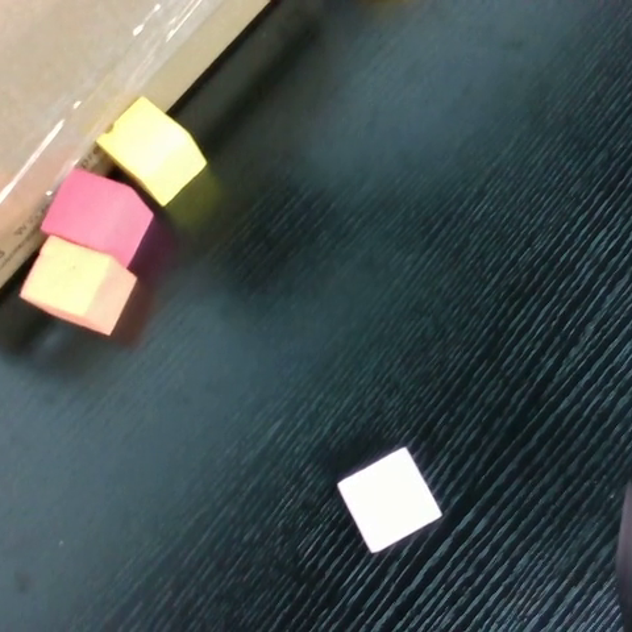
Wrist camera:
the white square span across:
4 cm
